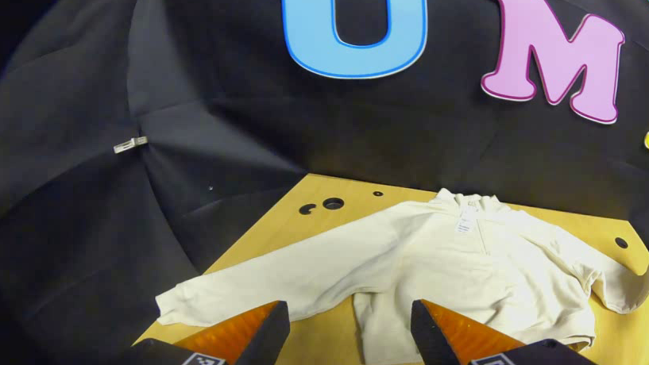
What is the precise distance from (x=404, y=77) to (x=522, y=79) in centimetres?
23.9

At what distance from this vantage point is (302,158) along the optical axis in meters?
0.743

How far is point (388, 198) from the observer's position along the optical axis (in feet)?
2.139

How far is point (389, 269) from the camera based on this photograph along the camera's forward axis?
1.332ft

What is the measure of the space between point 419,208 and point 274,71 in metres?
0.516

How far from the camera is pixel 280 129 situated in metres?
0.680

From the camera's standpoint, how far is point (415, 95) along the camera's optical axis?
469 mm

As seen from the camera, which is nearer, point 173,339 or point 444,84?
point 173,339

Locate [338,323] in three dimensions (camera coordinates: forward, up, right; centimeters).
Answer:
(32.7, -23.9, 1.6)

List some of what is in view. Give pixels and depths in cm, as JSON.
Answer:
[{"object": "garment", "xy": [471, 275], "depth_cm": 37.5}]

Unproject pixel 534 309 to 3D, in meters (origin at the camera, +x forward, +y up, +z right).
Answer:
(0.259, -0.239, 0.339)

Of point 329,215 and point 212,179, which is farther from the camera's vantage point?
point 212,179

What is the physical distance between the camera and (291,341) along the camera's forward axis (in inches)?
11.86

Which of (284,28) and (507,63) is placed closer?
(507,63)

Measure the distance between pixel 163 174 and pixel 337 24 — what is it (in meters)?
0.648

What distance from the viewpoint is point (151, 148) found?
626 millimetres

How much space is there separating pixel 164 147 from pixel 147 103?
6.47 inches

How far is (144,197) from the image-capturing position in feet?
2.036
